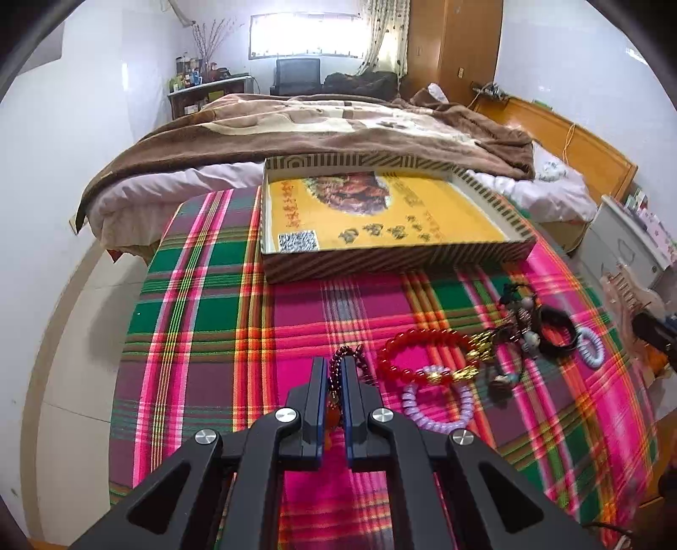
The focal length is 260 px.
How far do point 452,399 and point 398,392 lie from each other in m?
0.04

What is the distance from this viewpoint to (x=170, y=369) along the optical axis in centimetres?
16.0

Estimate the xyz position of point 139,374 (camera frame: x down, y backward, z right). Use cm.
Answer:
(6.0, -15.3, -15.2)

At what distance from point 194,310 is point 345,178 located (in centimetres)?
28.6

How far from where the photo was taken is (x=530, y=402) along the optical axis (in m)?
0.15

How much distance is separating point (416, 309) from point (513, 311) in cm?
9.9

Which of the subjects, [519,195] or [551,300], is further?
[519,195]

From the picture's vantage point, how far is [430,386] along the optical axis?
16.8cm

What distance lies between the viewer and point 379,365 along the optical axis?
0.17 m

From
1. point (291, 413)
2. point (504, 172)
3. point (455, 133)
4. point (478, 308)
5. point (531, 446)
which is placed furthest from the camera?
point (455, 133)

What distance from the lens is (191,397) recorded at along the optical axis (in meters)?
0.15

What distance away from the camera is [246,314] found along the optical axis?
0.656 ft

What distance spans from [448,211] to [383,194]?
0.10 metres

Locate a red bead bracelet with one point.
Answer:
(423, 353)

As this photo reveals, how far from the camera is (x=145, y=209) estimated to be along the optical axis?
45.6 centimetres

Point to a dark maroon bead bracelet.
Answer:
(336,372)

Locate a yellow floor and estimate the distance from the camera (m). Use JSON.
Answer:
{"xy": [381, 220], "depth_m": 0.291}

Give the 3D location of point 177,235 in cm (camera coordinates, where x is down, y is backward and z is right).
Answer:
(-7.3, -26.4, -18.8)

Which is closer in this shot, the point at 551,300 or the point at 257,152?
the point at 551,300

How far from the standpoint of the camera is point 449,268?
9.92 inches

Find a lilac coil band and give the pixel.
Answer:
[436, 404]

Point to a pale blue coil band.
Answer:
[590,345]
